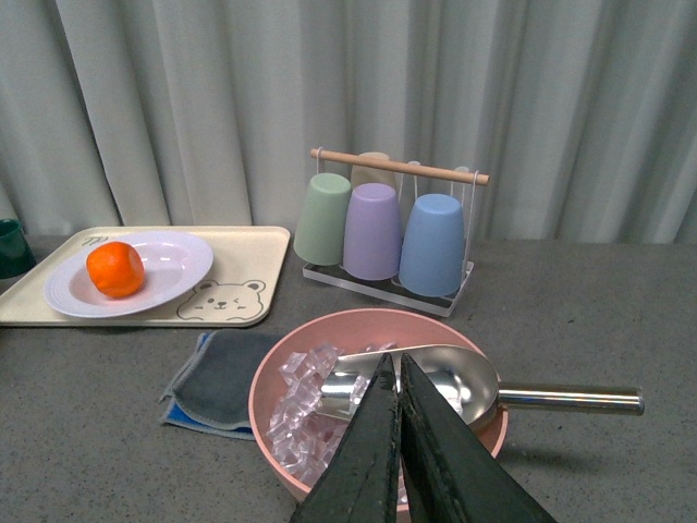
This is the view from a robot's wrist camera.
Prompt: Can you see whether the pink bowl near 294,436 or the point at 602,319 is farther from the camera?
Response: point at 602,319

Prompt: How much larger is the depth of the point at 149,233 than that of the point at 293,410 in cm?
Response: 37.0

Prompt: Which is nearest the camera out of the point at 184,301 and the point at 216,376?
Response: point at 216,376

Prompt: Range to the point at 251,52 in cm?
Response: 62.8

